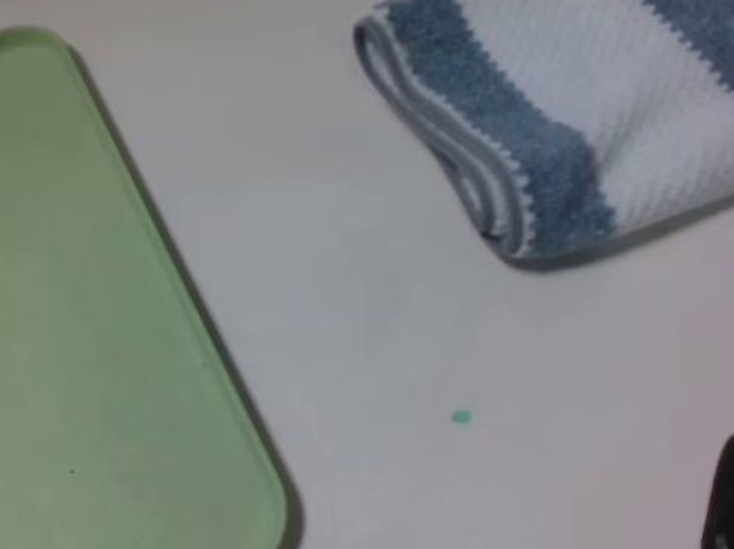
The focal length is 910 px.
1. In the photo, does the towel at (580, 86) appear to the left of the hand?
No
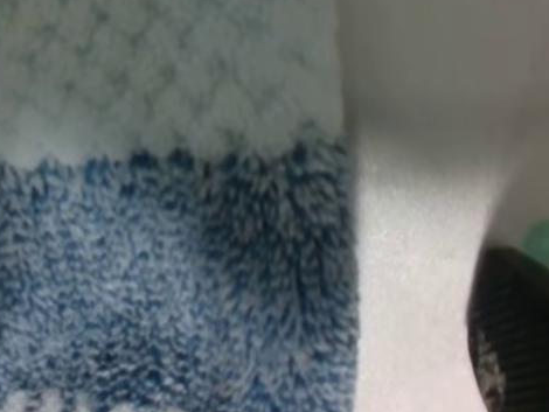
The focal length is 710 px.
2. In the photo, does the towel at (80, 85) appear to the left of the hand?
Yes
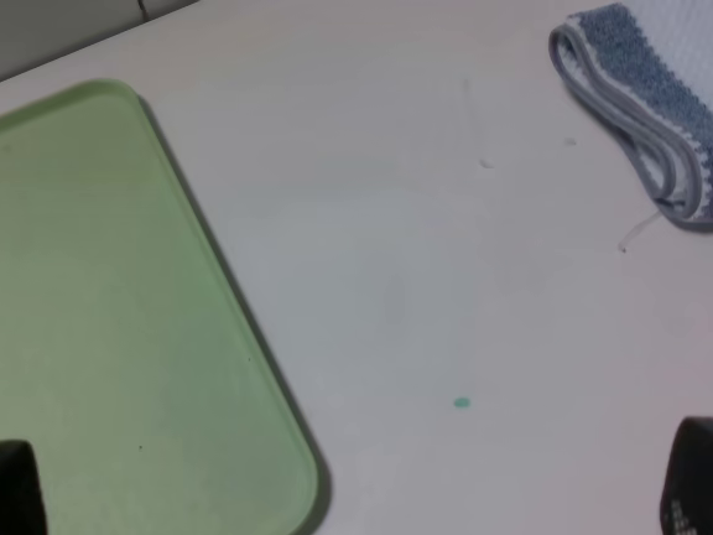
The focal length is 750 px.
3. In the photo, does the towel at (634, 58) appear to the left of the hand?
No
